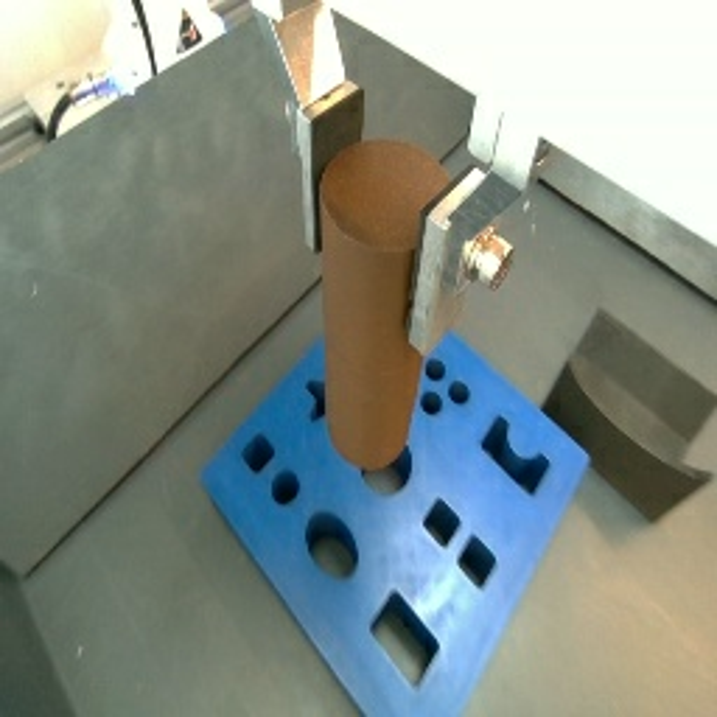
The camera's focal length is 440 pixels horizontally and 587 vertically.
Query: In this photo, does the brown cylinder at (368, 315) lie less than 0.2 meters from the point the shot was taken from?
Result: yes
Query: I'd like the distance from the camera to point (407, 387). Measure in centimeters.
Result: The depth is 16.8 centimeters.
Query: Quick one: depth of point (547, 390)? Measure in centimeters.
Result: Point (547, 390) sits about 44.8 centimeters away.
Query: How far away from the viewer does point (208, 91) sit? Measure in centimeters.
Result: Roughly 41.4 centimeters.
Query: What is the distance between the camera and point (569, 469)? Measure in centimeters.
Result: The depth is 35.8 centimeters.
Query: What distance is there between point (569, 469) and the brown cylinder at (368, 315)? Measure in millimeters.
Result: Best guess: 291 millimeters.
